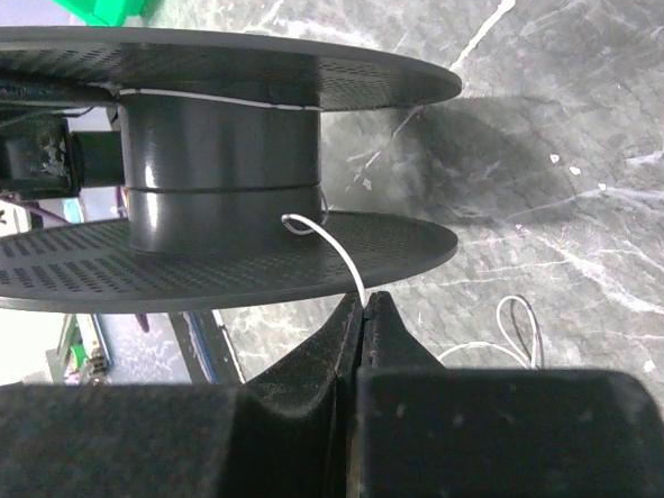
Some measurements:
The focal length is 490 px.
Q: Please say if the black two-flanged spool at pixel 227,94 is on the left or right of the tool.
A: left
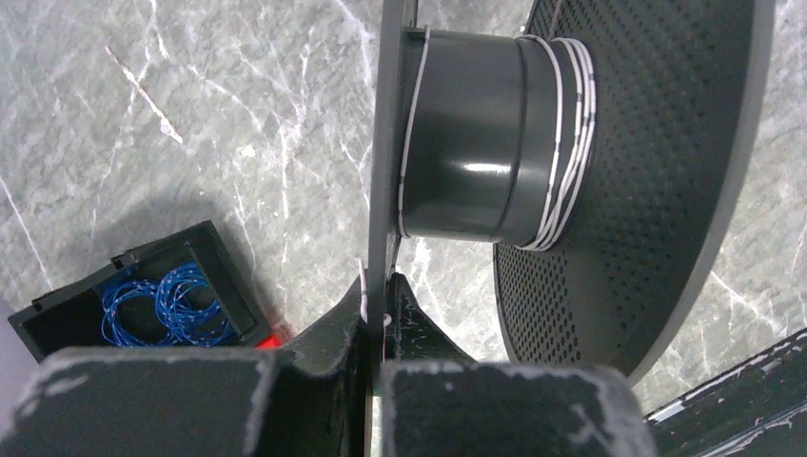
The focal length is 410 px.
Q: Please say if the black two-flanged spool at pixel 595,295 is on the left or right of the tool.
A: right
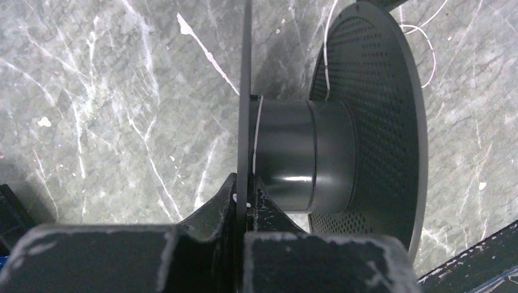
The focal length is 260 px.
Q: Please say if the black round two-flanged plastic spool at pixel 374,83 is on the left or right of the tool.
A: right
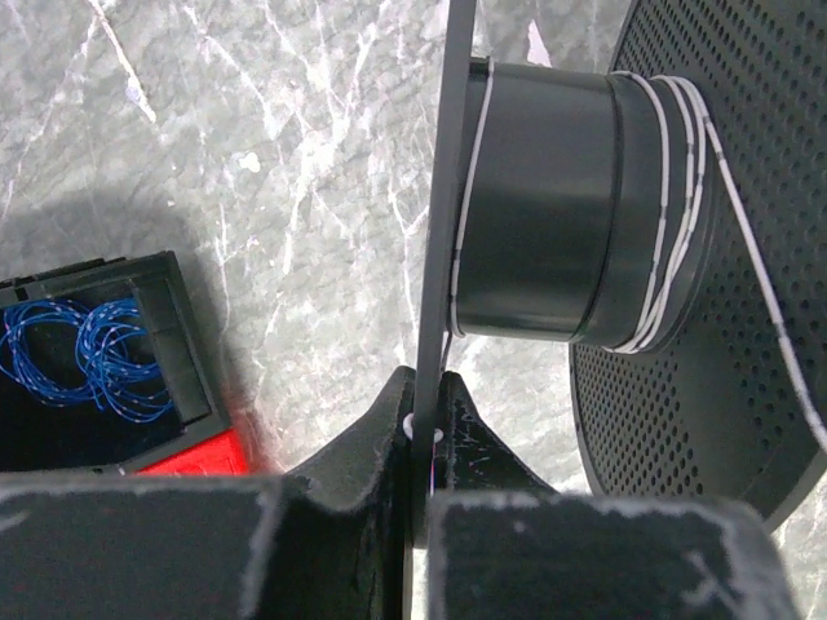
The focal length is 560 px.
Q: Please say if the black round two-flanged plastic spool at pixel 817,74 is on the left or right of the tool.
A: right
